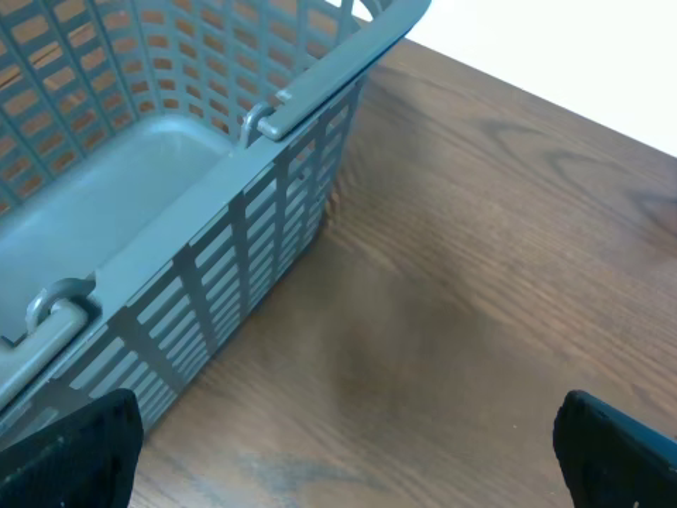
**Question:** I want to know how far pixel <563, 436> is from the camera. Use millimetres.
**Answer:** About 92 mm.

**Question:** How distant is pixel <75, 442> from pixel <401, 54> in millimetres?
**Answer:** About 655 mm.

**Question:** How far away from the viewer does pixel <75, 442> sit in millimetres?
**Answer:** About 74 mm.

**Question:** Check if pixel <528, 44> is closer to camera than pixel <165, 201>. Reply YES or NO.
**Answer:** NO.

